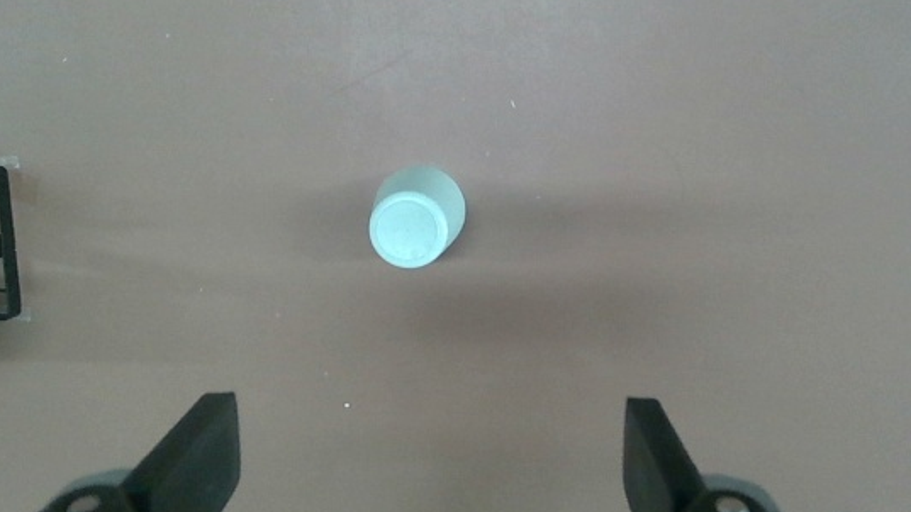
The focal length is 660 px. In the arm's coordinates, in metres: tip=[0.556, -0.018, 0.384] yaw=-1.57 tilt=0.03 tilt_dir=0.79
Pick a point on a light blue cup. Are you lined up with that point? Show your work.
Light blue cup: at (419, 209)
Where the gripper would land: (474, 200)
Gap right in the picture ≈ -0.036 m
Gap up in the picture ≈ 0.007 m
Picture right, in the arm's axes = (cos(yaw), sin(yaw)) = (cos(-1.57), sin(-1.57)) = (0.001, -1.000)
Picture up, in the arm's axes = (-sin(yaw), cos(yaw)) = (1.000, 0.001)
Move = gap right · picture right + gap up · picture up = -0.036 · (0.001, -1.000) + 0.007 · (1.000, 0.001) = (0.007, 0.036) m
Goal = tip + move = (0.556, -0.018) + (0.007, 0.036) = (0.563, 0.018) m
Length of the move = √(0.007² + 0.036²) = 0.037 m
Lined up (within 0.02 m)? 0.037 ≥ 0.02, so no
